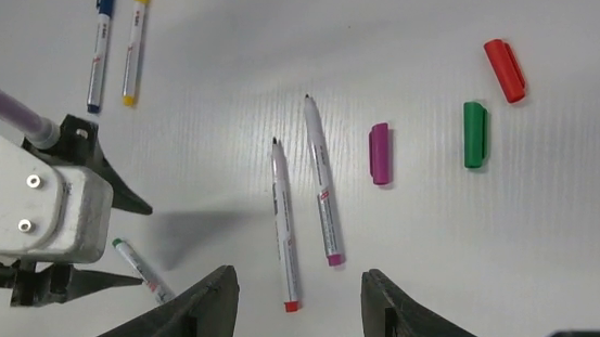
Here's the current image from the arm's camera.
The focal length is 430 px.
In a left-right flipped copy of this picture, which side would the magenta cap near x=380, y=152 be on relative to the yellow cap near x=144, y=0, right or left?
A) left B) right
A
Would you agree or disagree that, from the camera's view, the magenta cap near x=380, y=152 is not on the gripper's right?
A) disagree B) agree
A
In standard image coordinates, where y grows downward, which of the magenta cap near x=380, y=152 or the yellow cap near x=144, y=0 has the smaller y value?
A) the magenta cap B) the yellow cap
B
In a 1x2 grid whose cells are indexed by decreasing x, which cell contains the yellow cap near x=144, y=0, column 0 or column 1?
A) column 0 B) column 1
B
